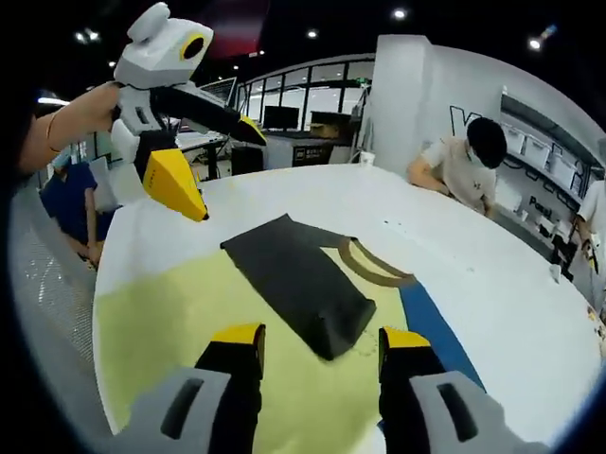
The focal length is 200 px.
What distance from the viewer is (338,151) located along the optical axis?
7.647ft

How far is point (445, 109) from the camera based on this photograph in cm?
169.1

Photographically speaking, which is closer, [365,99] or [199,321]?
[199,321]

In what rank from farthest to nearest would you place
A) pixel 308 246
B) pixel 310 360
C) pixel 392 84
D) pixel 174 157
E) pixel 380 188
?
pixel 392 84 > pixel 380 188 > pixel 308 246 > pixel 310 360 > pixel 174 157

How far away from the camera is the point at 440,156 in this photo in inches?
30.43

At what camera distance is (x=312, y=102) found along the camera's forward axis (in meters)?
3.508

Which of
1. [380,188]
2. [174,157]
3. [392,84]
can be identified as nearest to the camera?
[174,157]

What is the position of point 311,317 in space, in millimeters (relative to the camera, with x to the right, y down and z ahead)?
(-1, 90, 211)

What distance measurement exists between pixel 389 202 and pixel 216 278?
51.3 cm

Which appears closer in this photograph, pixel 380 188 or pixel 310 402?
pixel 310 402

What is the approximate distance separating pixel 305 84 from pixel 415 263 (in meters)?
4.630

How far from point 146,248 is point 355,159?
2573 millimetres

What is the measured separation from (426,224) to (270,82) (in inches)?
219.64

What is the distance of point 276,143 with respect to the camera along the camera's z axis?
2165mm

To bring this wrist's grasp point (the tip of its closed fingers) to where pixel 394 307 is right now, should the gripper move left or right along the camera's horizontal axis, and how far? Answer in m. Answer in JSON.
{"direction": "right", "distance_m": 0.095}

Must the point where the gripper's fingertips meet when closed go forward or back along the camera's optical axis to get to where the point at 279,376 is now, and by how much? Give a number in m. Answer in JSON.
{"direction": "forward", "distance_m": 0.021}

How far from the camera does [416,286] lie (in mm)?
267

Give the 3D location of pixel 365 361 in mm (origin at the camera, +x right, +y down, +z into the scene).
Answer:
(53, 126, 168)

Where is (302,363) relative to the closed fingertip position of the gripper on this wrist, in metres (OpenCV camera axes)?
(-0.021, 0.066, 0.037)

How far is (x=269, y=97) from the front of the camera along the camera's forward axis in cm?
424.7

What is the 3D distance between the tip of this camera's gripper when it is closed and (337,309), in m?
0.101

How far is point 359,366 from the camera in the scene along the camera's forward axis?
0.164 m

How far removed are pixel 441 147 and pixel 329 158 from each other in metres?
1.706

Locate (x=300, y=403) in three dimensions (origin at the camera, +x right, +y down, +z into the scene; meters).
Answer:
(-0.010, 0.144, 0.128)

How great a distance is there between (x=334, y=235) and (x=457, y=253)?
0.293 metres

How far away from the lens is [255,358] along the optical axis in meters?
0.073

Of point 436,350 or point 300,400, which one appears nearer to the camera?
point 300,400
